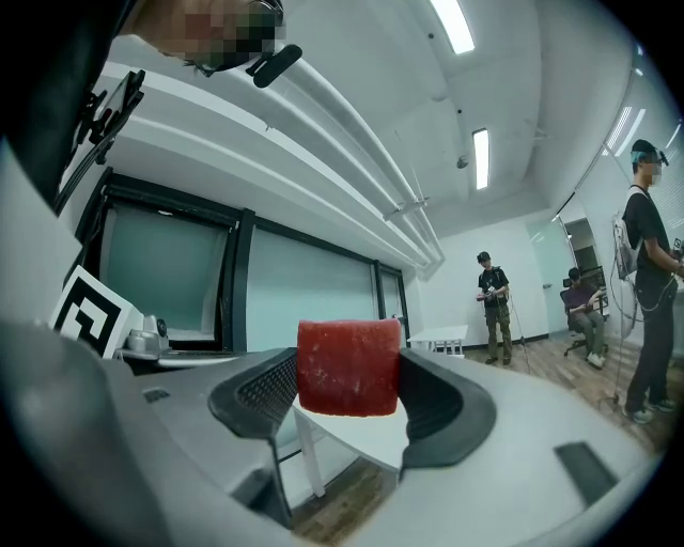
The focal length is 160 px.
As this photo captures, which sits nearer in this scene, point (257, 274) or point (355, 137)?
point (355, 137)

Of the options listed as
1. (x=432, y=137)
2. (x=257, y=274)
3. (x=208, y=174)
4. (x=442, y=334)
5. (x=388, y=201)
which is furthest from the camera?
(x=432, y=137)

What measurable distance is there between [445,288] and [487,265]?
4.085 feet

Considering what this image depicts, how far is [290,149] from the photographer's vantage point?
0.81 metres

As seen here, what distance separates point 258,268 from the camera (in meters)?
1.00

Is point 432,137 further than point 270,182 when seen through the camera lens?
Yes

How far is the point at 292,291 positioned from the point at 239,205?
2.258 feet

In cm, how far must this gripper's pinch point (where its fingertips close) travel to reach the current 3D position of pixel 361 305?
179.3

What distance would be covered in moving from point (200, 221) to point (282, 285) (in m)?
0.68

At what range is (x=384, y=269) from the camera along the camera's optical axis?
2.32 metres

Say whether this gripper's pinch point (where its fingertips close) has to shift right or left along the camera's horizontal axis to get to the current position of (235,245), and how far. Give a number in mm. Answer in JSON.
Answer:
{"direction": "left", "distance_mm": 637}

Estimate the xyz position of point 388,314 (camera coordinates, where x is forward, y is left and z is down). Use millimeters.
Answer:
(2341, -656, 632)

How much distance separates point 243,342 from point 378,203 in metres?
1.39

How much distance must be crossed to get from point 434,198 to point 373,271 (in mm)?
2471

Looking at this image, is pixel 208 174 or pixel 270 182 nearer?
pixel 208 174

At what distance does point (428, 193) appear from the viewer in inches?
117.79

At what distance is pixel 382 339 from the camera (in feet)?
0.32

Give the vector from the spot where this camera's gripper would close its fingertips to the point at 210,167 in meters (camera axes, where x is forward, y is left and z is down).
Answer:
(0.453, 0.637, -0.558)

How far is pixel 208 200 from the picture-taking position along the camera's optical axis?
74.7 cm

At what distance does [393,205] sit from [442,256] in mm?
2375

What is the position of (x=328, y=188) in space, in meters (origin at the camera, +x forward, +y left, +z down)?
(1.133, 0.120, -0.631)

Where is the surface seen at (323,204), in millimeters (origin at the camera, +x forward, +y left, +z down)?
(1136, 158, -501)

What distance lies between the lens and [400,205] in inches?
57.15

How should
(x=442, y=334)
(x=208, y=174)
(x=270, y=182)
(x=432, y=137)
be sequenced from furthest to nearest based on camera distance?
1. (x=432, y=137)
2. (x=442, y=334)
3. (x=270, y=182)
4. (x=208, y=174)

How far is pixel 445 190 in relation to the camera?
9.450 feet

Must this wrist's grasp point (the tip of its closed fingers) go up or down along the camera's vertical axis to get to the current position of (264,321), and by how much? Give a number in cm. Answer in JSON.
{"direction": "down", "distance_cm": 26.1}

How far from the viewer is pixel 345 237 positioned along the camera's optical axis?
144.7 cm
